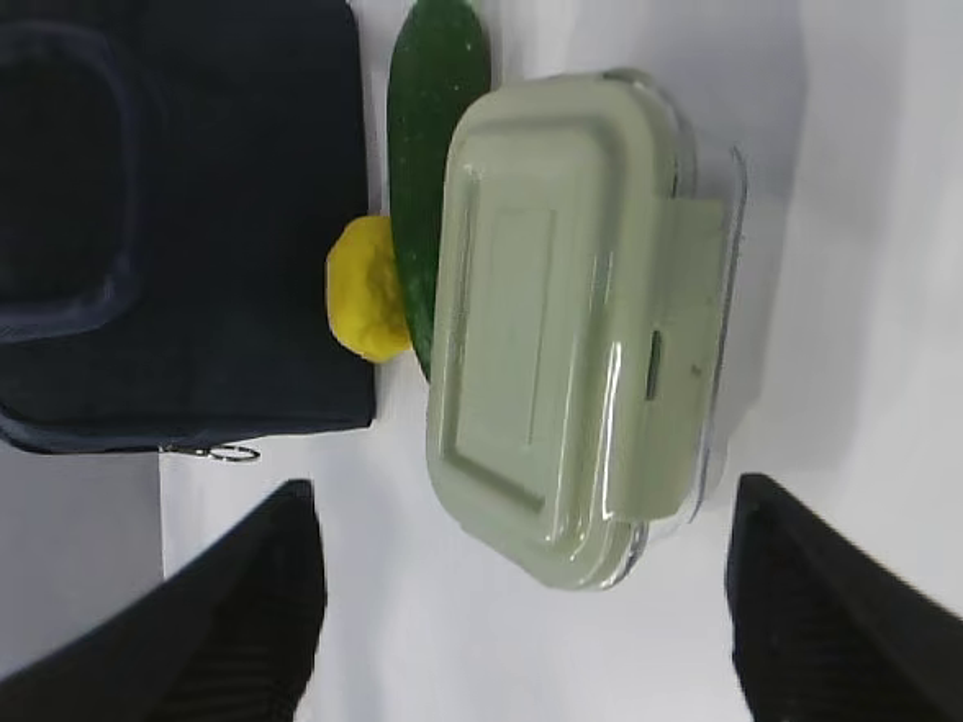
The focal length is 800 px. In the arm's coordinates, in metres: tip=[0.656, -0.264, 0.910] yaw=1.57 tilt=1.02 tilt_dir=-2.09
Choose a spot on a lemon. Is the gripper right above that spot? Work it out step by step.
Lemon: at (366, 298)
Where the gripper would land: (953, 464)
Error right in the image ≈ -0.242 m
Error up in the image ≈ 0.057 m
Image right, in the arm's axes = (cos(yaw), sin(yaw)) = (cos(1.57), sin(1.57)) = (0.001, 1.000)
Image up, in the arm's axes = (-sin(yaw), cos(yaw)) = (-1.000, 0.001)
Move = error right × image right + error up × image up = -0.242 × (0.001, 1.000) + 0.057 × (-1.000, 0.001) = (-0.057, -0.242) m
New position = tip + move = (0.656, -0.264) + (-0.057, -0.242) = (0.599, -0.506) m
Distance to move = √((-0.057)² + (-0.242)²) = 0.249 m
Lined up (within 0.02 m)? 0.249 ≥ 0.02, so no
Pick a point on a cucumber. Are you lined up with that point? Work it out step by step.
Cucumber: at (443, 53)
Where the gripper would land: (953, 464)
Error right in the image ≈ -0.185 m
Error up in the image ≈ 0.154 m
Image right, in the arm's axes = (cos(yaw), sin(yaw)) = (cos(1.57), sin(1.57)) = (0.001, 1.000)
Image up, in the arm's axes = (-sin(yaw), cos(yaw)) = (-1.000, 0.001)
Move = error right × image right + error up × image up = -0.185 × (0.001, 1.000) + 0.154 × (-1.000, 0.001) = (-0.154, -0.185) m
New position = tip + move = (0.656, -0.264) + (-0.154, -0.185) = (0.502, -0.449) m
Distance to move = √((-0.154)² + (-0.185)²) = 0.241 m
Lined up (within 0.02 m)? 0.241 ≥ 0.02, so no
